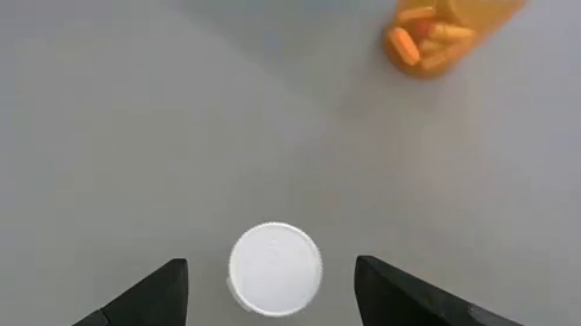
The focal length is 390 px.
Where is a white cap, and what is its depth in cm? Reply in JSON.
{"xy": [274, 270], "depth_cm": 10.1}
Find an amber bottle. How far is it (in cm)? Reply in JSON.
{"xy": [436, 29], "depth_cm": 16.2}
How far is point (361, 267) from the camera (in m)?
0.11
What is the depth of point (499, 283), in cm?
16.4
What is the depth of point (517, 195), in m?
0.17
